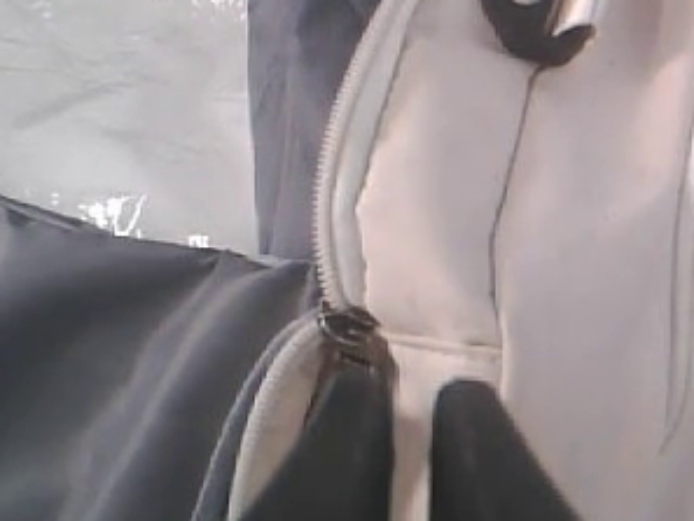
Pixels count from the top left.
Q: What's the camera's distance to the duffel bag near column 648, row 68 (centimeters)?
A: 26.8 cm
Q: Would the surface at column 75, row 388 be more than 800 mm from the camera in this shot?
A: No
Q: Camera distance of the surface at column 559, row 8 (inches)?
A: 10.7 in
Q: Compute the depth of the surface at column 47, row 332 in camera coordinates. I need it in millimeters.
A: 334 mm
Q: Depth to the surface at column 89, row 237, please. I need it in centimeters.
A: 33.7 cm
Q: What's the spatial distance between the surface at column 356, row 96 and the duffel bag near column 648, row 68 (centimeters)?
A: 7.1 cm
